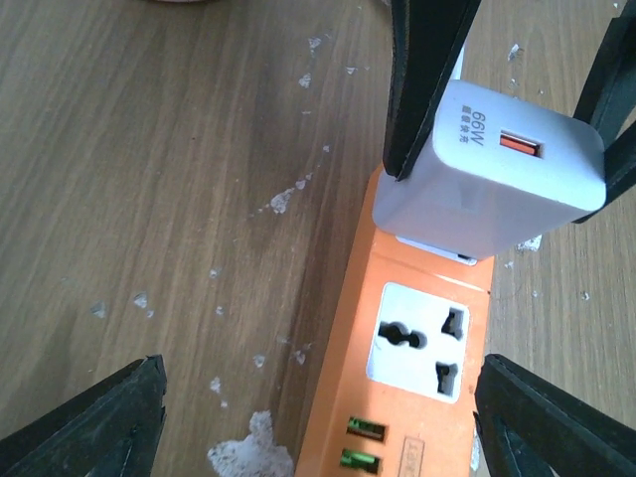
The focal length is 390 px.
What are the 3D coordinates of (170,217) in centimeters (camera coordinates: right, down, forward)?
(-6.0, -1.1, 16.0)

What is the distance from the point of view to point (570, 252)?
19.5cm

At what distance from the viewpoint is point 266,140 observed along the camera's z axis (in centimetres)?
18.0

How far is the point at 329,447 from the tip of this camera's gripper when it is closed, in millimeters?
36

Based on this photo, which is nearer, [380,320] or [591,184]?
[591,184]

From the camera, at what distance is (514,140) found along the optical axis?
104 mm

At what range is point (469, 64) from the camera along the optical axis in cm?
22.0

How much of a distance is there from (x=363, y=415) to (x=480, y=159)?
8.4cm

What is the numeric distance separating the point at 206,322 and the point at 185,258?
27 mm

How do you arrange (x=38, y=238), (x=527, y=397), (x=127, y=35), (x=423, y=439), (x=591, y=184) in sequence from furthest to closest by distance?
(x=127, y=35), (x=38, y=238), (x=423, y=439), (x=591, y=184), (x=527, y=397)

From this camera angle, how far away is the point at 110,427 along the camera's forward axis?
71 mm

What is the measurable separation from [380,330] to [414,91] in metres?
0.078

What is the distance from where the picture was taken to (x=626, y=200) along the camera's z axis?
0.213 metres

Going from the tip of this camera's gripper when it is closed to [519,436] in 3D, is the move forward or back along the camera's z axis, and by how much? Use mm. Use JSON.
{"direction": "back", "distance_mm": 18}

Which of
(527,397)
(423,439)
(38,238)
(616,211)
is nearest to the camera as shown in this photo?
(527,397)

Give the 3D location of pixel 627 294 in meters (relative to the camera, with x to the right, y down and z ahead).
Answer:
(0.156, 0.026, 0.194)

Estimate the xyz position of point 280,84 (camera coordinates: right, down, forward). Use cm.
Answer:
(-1.8, -7.7, 19.0)

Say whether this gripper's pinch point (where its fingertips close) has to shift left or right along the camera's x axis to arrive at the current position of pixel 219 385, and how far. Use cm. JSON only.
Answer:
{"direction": "left", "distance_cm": 3.7}

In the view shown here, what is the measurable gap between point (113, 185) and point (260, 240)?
0.064m

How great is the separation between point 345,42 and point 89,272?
0.167 m

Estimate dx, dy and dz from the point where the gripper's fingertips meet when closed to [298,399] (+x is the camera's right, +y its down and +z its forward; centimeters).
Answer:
(-0.8, 2.6, 5.4)

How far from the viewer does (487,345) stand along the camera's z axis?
0.561 ft

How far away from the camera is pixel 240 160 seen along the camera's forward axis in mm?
174

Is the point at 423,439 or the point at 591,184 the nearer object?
the point at 591,184

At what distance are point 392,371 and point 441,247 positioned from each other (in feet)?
0.158

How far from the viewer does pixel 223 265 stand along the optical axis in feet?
0.520

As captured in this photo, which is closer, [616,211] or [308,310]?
[308,310]
